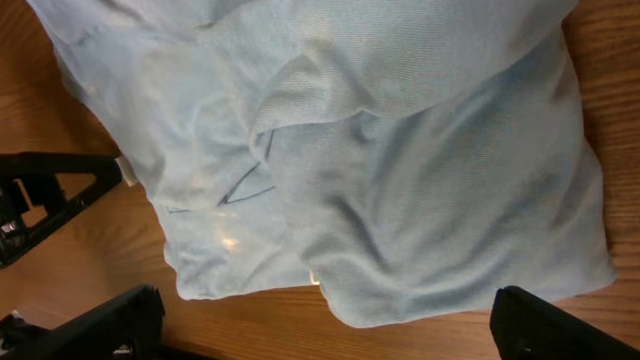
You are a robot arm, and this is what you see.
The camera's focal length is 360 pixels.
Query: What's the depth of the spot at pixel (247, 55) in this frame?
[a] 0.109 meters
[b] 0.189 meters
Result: [b] 0.189 meters
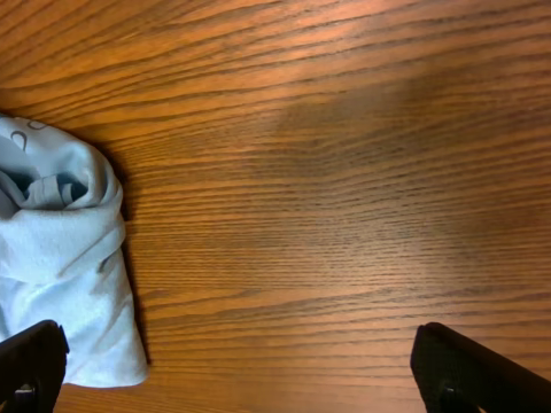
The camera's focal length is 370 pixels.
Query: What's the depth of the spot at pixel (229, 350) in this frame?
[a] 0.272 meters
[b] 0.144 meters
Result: [a] 0.272 meters
